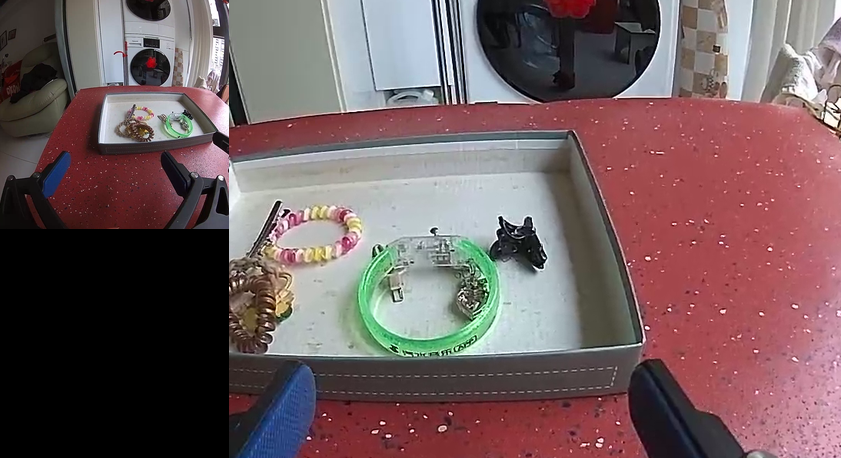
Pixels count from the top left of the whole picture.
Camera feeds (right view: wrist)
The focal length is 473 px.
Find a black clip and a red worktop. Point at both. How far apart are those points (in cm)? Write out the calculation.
Black clip: pixel (519, 243), depth ≈ 27.7 cm
Red worktop: pixel (753, 257), depth ≈ 27.1 cm
Difference in the image plane ≈ 15.7 cm
Depth difference = 27.7 − 27.1 = 0.6 cm
Straight-line distance = √(difference in the image plane² + depth difference²) = √(15.7² + 0.6²) = 15.7 cm
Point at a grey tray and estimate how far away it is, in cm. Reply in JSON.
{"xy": [361, 379], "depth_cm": 20.1}
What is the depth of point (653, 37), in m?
1.15
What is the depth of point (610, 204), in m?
0.33
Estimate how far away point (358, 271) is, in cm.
28.6
